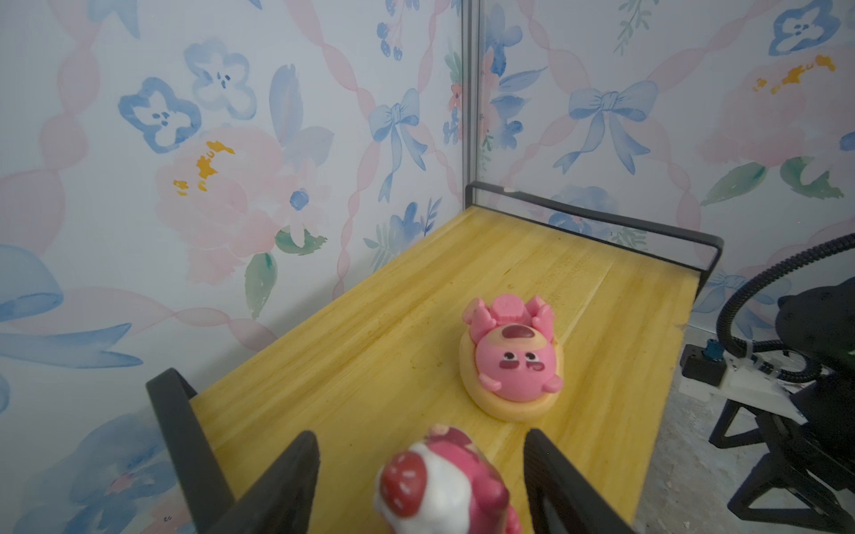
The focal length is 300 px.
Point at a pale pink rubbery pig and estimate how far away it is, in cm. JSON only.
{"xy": [509, 327], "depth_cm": 14.1}
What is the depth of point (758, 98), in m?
0.456
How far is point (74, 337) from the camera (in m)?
0.284
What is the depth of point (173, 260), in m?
0.333
